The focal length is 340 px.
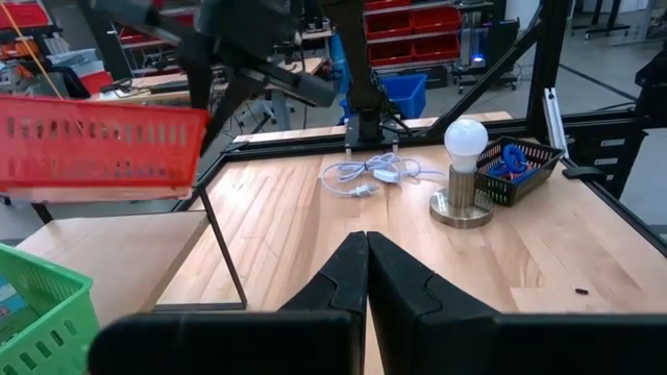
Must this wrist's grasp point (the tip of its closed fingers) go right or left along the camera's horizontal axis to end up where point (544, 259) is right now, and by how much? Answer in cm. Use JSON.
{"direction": "right", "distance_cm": 25.9}

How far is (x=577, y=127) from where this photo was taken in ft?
2.382

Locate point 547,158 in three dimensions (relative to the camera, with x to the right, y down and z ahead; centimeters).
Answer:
(36.9, -5.6, 58.5)

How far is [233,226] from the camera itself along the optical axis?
23.54 inches

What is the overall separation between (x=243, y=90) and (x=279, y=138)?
0.657m

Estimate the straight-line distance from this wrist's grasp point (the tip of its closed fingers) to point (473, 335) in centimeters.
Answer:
7.0

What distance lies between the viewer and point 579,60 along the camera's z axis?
4123 mm

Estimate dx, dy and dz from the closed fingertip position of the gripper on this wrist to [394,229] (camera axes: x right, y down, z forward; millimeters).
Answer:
(81, 42, 418)

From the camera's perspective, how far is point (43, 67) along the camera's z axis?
86.98 inches

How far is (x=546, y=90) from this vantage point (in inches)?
27.12

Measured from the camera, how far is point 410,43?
13.868 feet

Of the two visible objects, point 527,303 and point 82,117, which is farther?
point 527,303

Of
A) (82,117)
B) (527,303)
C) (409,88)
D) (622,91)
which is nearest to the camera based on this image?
(82,117)

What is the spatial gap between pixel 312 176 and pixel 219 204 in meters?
0.197

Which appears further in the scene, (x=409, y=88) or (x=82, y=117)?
(x=409, y=88)

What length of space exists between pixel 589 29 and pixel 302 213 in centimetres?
658.8

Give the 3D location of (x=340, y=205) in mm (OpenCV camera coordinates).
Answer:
(7, 27, 609)

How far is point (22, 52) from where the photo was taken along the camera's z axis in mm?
2233

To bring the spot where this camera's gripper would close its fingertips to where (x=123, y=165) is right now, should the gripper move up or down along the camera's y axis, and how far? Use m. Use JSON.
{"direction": "up", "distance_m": 0.037}

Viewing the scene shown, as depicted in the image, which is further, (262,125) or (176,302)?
(262,125)

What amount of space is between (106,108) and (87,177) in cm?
5.0

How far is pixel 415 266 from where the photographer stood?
0.257 ft

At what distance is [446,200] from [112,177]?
1.509 feet

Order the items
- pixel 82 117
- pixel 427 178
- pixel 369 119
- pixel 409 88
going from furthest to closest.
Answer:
pixel 409 88 → pixel 369 119 → pixel 427 178 → pixel 82 117

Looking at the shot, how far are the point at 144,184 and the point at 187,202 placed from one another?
47.4 cm

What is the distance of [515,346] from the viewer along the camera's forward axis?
0.114 feet

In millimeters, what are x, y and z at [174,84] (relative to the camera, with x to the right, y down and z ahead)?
(-1079, -708, 2238)
